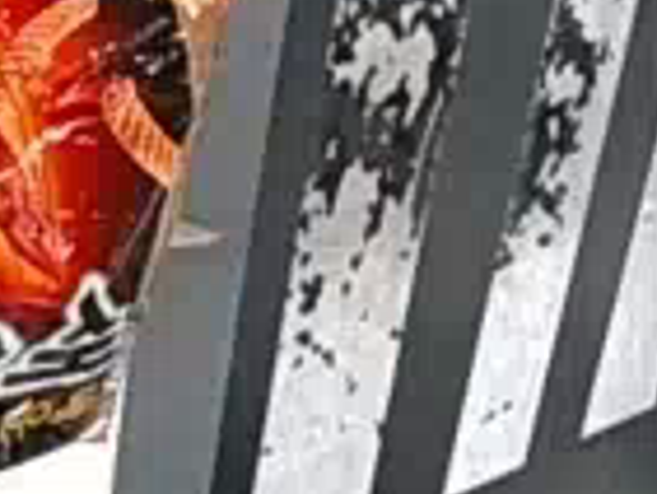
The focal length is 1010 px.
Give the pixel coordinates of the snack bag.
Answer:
[48,146]

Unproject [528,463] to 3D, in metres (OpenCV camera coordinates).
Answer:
(0.566, 0.619, 2.911)

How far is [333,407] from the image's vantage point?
2.09 meters

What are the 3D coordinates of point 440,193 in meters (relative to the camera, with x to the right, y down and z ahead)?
(0.232, -0.113, 2.153)

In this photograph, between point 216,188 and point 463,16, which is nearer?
point 216,188

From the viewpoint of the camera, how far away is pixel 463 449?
2.58 metres

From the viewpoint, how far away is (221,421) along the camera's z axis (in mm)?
1838

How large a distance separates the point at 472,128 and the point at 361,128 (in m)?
0.38

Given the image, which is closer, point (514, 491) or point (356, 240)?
point (356, 240)

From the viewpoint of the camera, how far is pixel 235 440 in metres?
1.88

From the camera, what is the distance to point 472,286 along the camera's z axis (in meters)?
2.38

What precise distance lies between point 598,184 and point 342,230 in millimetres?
1032

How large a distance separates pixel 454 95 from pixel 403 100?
16.8 centimetres

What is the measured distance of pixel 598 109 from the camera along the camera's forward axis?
8.479 feet

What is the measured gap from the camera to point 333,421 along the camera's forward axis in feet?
6.90

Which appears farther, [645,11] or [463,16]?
[645,11]

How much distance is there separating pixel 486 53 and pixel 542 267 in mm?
683

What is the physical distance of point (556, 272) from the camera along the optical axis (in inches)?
105.25
